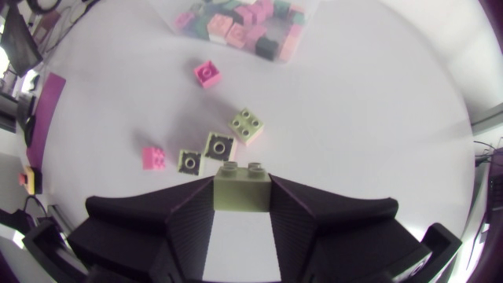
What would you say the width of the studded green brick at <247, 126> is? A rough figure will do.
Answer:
3 centimeters
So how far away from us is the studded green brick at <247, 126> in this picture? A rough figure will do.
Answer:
21 centimeters
